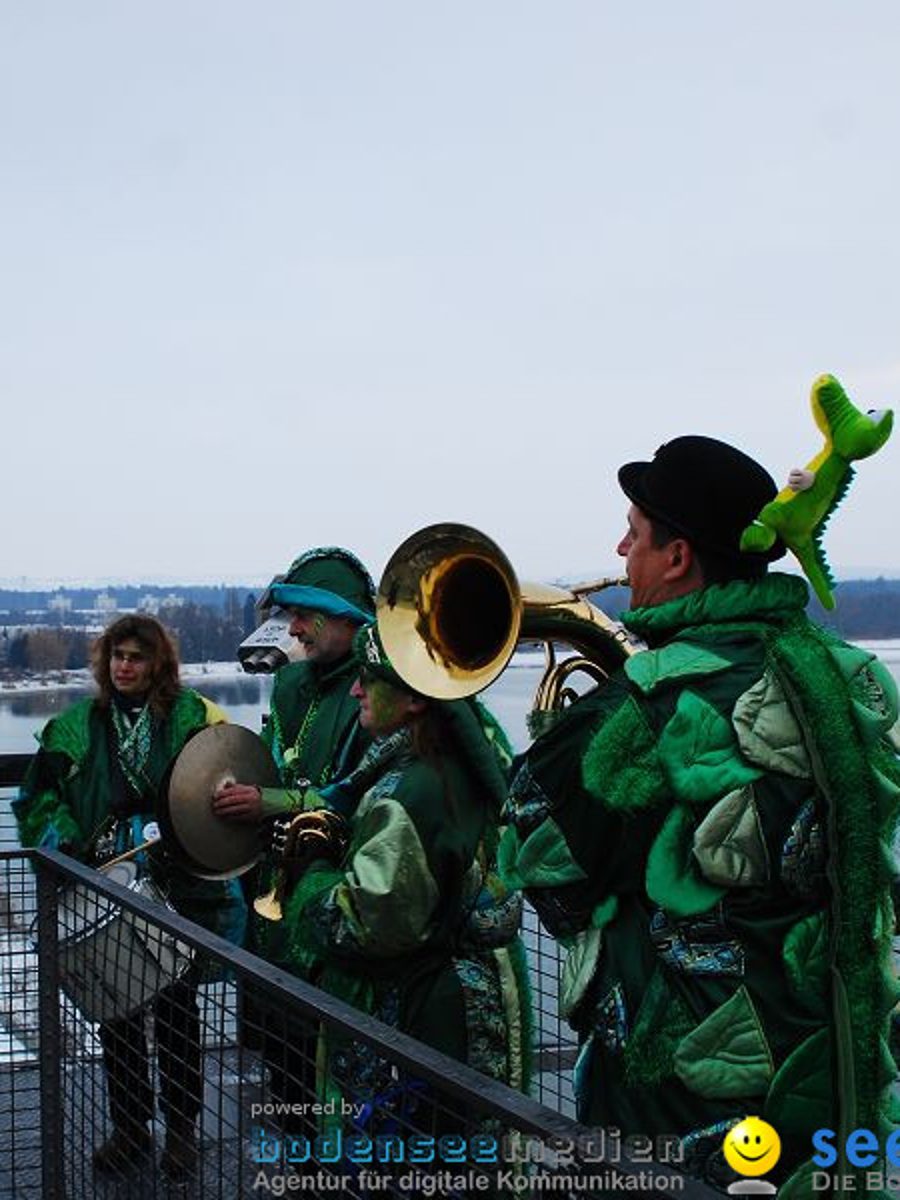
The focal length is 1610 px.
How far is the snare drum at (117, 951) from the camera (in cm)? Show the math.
Edges: (68, 887), (142, 1010)
Actual size ≈ 30.5 cm
Apparent size = √((142 - 68)² + (1010 - 887)²) = 144 px
Depth = focal length × actual size / apparent size = 1610 × 30.5 / 144 = 341.0 cm
